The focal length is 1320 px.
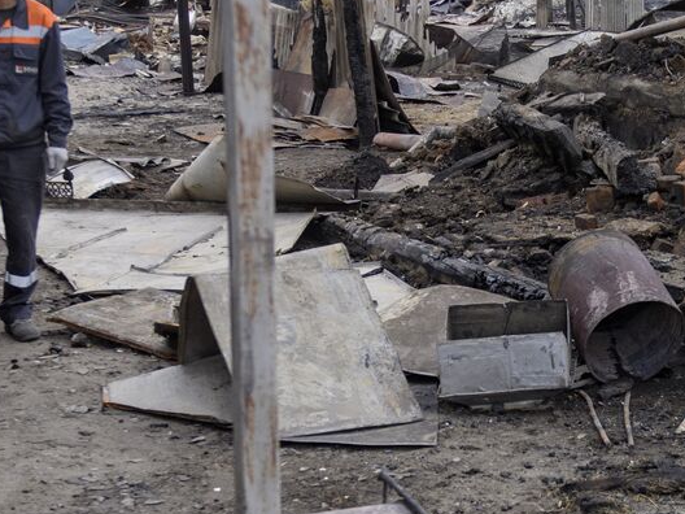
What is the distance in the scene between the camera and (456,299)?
7015 mm

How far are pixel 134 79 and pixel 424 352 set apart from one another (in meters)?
15.8

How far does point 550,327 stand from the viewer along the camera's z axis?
6.29 meters

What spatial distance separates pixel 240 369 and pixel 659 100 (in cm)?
888

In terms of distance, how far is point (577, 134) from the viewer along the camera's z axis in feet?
33.0

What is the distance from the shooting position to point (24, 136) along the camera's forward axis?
21.5 feet

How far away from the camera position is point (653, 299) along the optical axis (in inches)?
240

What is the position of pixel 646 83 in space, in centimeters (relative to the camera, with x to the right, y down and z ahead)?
(270, -153, 1156)

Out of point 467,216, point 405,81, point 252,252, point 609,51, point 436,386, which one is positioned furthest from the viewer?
point 405,81

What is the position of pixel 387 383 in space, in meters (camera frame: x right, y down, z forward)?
(0.20, 0.56, 5.84)

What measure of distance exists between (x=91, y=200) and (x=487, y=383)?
491 cm

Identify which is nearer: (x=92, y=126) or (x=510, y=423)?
(x=510, y=423)

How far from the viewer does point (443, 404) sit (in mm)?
6101

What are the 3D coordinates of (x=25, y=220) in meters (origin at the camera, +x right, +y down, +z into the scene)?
(-1.58, -0.18, 6.72)

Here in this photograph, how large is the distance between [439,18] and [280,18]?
1386 cm

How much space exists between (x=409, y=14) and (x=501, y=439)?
797 inches

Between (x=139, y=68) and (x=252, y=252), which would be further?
(x=139, y=68)

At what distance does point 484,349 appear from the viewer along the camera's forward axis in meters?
6.07

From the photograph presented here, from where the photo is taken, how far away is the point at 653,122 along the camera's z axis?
11211 mm

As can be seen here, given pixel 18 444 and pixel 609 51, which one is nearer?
pixel 18 444

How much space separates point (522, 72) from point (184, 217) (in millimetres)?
10186

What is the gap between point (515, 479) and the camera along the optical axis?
5203 millimetres

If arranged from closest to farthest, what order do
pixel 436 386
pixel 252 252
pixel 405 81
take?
pixel 252 252 → pixel 436 386 → pixel 405 81
